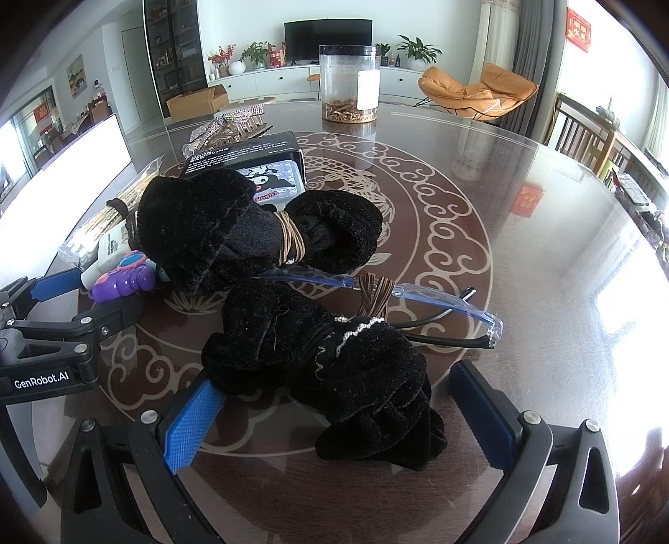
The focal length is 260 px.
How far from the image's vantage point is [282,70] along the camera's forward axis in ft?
6.44

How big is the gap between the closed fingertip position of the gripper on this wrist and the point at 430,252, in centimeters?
8.8

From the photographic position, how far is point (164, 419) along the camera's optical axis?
62 mm

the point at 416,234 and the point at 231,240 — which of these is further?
the point at 416,234

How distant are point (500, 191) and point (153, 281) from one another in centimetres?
30.0

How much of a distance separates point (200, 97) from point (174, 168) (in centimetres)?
279.6

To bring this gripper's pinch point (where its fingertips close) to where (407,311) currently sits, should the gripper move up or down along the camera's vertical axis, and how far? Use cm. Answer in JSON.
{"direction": "up", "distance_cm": 2.4}

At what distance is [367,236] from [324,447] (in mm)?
92

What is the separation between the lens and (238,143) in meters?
0.19

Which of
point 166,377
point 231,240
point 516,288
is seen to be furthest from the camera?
point 516,288

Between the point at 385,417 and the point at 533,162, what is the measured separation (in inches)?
16.88

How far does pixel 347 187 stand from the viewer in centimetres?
20.1

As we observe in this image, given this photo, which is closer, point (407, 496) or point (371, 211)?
point (407, 496)

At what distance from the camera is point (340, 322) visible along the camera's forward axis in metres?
0.09

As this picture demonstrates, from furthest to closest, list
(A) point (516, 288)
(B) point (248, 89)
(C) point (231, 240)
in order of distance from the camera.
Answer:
1. (B) point (248, 89)
2. (A) point (516, 288)
3. (C) point (231, 240)

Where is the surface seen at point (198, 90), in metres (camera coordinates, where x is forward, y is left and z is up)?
(2.103, 1.716, 2.435)

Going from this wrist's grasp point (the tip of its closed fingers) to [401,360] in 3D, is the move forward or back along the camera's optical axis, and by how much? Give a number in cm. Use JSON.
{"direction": "back", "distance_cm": 4.8}

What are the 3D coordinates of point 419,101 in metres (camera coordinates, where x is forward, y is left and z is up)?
(2.037, -0.824, 1.909)

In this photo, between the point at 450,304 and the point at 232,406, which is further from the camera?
the point at 450,304

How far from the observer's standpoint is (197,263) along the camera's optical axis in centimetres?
8.0

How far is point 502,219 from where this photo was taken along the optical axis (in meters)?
0.18

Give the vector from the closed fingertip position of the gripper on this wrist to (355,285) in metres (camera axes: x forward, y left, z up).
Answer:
(0.009, -0.008, 0.038)

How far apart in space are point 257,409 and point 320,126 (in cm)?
33.7

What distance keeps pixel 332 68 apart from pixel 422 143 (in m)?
0.16

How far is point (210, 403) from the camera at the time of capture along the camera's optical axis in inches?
3.45

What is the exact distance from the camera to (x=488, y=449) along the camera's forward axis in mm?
65

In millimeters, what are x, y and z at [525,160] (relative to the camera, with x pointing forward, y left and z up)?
(280, -286, 195)
